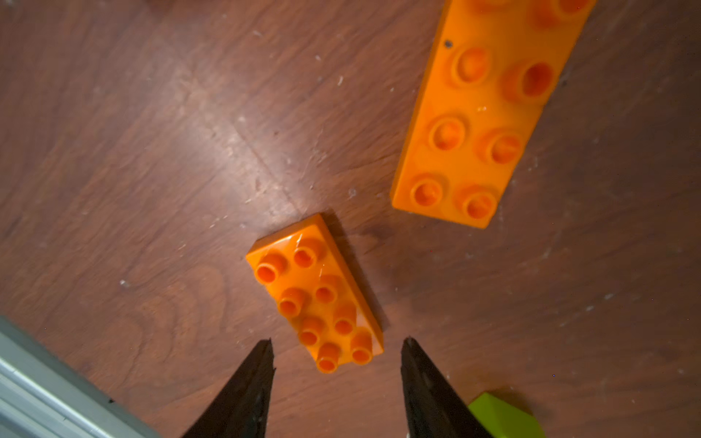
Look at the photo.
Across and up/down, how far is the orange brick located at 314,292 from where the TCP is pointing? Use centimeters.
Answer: 1.0 to the left / 2.3 up
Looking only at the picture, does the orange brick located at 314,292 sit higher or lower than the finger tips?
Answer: higher
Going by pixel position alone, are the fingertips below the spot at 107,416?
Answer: no
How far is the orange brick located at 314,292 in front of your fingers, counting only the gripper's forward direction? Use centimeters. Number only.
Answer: 0.7
